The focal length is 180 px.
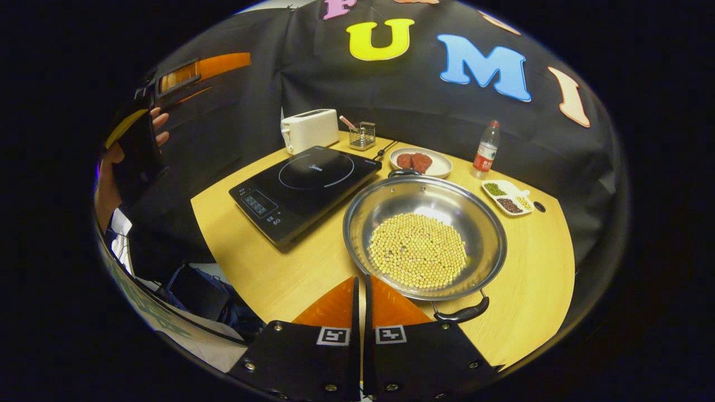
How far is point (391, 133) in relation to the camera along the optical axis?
0.713m

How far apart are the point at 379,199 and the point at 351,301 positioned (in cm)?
24.9

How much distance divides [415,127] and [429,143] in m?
0.097

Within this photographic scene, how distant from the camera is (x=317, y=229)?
328 millimetres

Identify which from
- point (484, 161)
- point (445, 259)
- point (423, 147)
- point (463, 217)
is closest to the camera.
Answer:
point (445, 259)

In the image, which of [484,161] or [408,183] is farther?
[484,161]

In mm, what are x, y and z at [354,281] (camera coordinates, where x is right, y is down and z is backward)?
(-3, 68, -129)

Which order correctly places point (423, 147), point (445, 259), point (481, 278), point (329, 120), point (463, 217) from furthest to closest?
1. point (423, 147)
2. point (329, 120)
3. point (463, 217)
4. point (445, 259)
5. point (481, 278)

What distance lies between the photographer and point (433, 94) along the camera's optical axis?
50.2 centimetres

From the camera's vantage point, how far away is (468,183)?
470 mm

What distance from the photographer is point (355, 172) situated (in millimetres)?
408

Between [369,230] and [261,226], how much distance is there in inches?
7.44

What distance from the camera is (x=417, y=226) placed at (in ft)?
1.059

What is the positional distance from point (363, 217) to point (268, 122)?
0.921 m

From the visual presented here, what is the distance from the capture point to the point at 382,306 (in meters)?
0.095

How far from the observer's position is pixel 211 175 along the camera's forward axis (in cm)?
75.6

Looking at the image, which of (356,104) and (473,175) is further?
(356,104)

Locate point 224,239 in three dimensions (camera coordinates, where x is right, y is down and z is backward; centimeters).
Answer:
(-28.2, 8.2, -29.5)

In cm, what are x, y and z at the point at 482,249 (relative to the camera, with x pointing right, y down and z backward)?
(20.8, 8.4, -24.1)

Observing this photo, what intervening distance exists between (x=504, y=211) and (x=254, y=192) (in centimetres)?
60.7

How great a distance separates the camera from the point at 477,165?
473 millimetres

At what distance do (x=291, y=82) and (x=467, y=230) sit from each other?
1001mm

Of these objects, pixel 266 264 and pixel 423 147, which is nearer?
pixel 266 264
